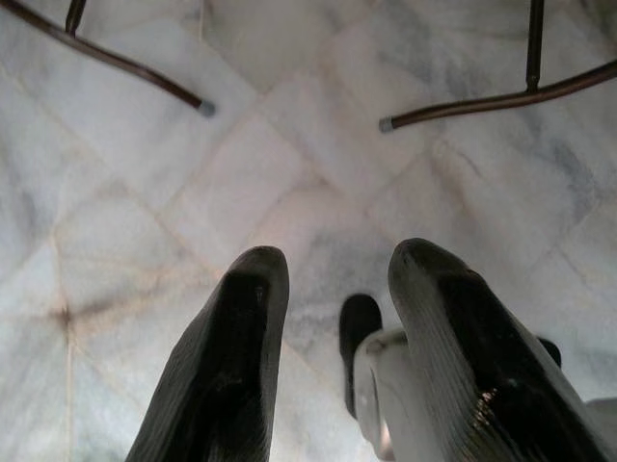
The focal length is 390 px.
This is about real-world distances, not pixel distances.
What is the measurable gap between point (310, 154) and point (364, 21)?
31.9 cm

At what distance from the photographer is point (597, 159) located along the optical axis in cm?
73.7

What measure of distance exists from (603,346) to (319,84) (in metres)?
0.700

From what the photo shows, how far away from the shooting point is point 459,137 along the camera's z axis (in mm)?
736

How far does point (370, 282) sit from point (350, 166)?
0.212 meters

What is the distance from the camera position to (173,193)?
702 mm

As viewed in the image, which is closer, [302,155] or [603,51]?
[302,155]

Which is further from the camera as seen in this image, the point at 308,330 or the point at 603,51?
the point at 603,51

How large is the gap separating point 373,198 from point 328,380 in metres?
0.325

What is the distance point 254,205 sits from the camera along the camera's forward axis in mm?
699

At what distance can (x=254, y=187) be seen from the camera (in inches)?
27.76

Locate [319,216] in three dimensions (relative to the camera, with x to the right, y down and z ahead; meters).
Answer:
(0.018, -0.020, 0.698)

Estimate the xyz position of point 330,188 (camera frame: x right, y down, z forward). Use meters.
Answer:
(0.037, -0.071, 0.708)

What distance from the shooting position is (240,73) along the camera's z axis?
75.0 cm

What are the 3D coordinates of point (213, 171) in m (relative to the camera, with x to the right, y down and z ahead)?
(-0.174, -0.101, 0.709)

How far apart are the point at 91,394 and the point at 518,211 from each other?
2.664 ft

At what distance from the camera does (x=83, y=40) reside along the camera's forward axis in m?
0.613

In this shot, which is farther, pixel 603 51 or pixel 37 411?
pixel 603 51

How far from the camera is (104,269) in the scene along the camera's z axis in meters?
0.679

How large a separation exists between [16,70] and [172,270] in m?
0.505

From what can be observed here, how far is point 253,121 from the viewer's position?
0.729m
